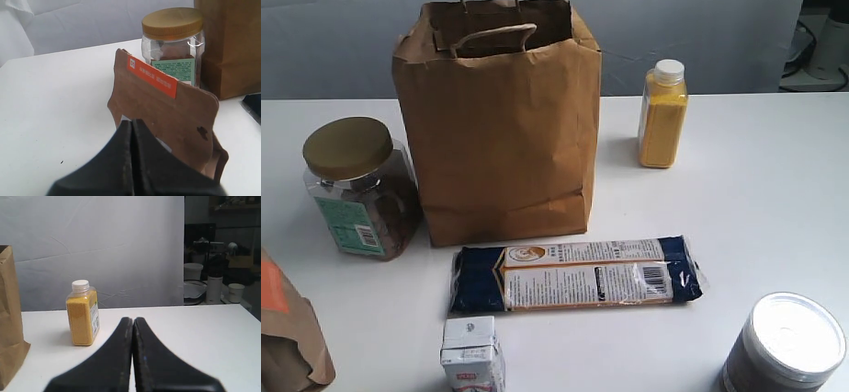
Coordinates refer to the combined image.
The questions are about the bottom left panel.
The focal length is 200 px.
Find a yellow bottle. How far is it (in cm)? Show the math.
Position in the image: (82, 314)
Edges: (80, 280), (85, 346)
Size in the image = √((85 - 80)² + (346 - 280)²) = 66 px
Actual size ≈ 16.6 cm
Depth = focal length × actual size / size in the image = 200 × 16.6 / 66 = 50.3 cm
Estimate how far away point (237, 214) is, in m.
3.667
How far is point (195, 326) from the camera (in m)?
0.578
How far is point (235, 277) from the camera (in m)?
3.353
